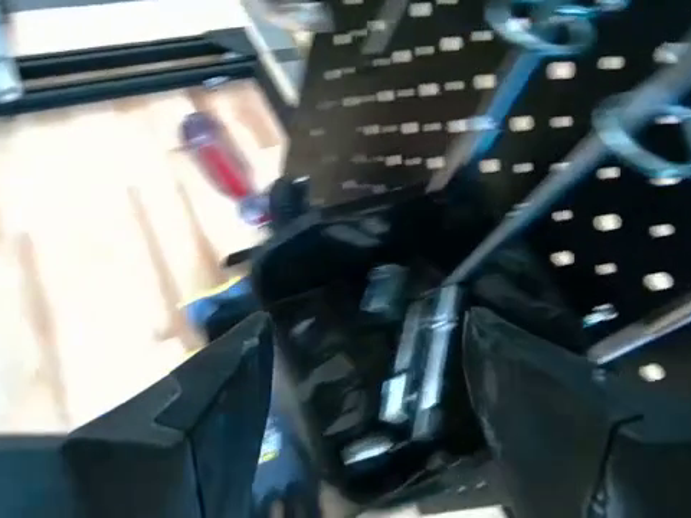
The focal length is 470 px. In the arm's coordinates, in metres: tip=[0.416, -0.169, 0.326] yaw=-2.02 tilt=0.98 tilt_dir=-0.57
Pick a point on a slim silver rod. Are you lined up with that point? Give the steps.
Slim silver rod: pixel (655, 94)
Where the gripper would land, going straight down: (318, 416)
Gap right in the picture ≈ 0.055 m
Gap up in the picture ≈ 0.040 m
Picture right, in the arm's axes = (cos(yaw), sin(yaw)) = (cos(-2.02), sin(-2.02)) = (-0.434, -0.901)
Picture up, in the arm's axes = (-sin(yaw), cos(yaw)) = (0.901, -0.434)
Move = gap right × picture right + gap up × picture up = 0.055 × (-0.434, -0.901) + 0.040 × (0.901, -0.434) = (0.012, -0.067) m
New position = tip + move = (0.416, -0.169) + (0.012, -0.067) = (0.428, -0.236) m
Length of the move = √(0.012² + (-0.067)²) = 0.068 m
Lined up (within 0.02 m)? 0.068 ≥ 0.02, so no
